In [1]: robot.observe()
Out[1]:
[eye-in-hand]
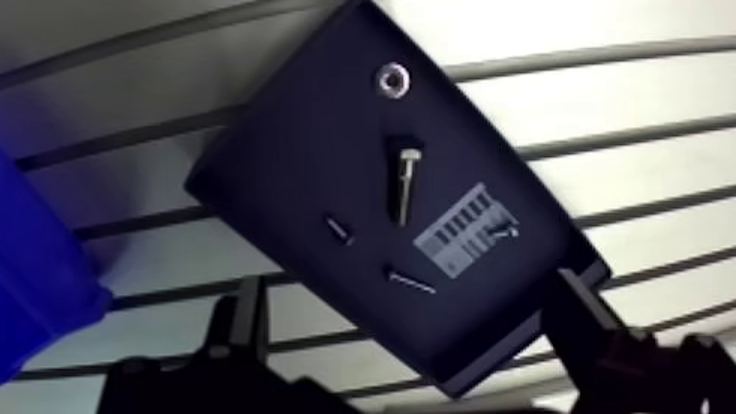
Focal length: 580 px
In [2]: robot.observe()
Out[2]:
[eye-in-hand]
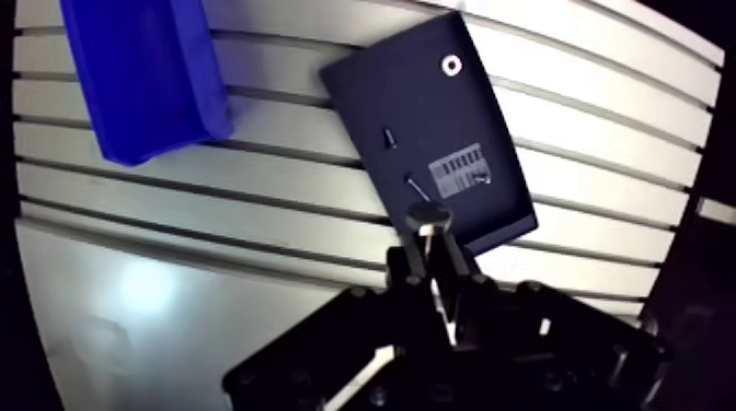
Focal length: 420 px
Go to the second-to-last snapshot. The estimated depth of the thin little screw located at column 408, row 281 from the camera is 32.0 cm.
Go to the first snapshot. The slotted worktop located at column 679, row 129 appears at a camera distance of 29.2 cm.
